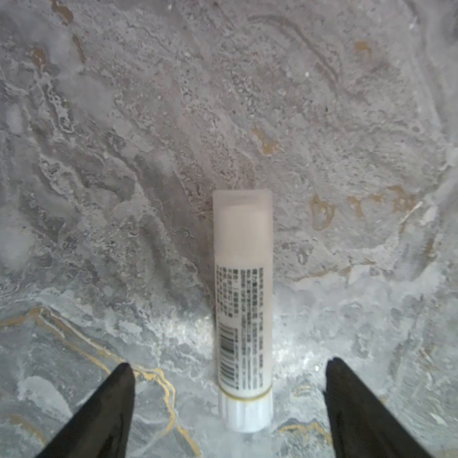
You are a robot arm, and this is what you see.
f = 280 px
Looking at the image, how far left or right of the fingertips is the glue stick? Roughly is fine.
6 mm to the right.
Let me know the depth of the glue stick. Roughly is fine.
Approximately 112 mm.
